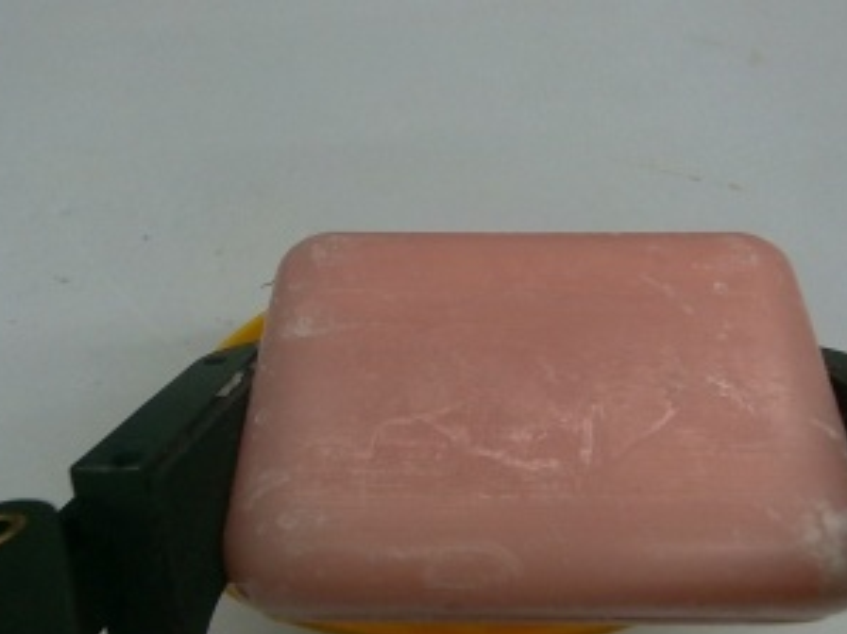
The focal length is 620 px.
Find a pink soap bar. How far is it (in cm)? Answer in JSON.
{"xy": [545, 442], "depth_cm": 7.0}
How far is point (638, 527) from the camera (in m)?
0.065
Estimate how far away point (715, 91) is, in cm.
23.5
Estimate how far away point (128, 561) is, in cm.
6.3
